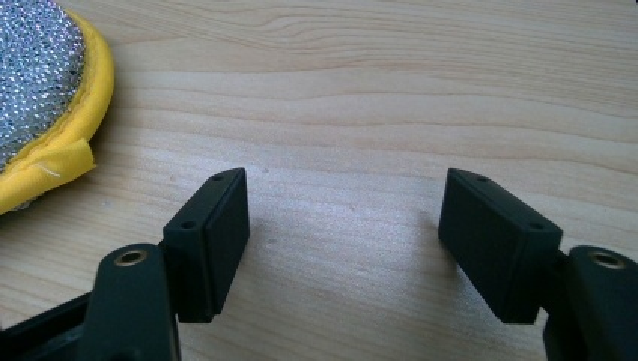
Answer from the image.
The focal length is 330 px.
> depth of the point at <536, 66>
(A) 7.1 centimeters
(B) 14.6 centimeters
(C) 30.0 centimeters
(B) 14.6 centimeters
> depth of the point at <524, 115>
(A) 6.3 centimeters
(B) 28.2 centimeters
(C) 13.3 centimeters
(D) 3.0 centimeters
(C) 13.3 centimeters
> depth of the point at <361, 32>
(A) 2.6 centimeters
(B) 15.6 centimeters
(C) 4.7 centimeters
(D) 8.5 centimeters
(B) 15.6 centimeters
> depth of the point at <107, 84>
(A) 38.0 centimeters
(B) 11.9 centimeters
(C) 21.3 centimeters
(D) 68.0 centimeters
(B) 11.9 centimeters
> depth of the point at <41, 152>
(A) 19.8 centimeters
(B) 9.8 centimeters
(B) 9.8 centimeters
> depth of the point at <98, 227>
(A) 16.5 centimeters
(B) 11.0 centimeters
(B) 11.0 centimeters
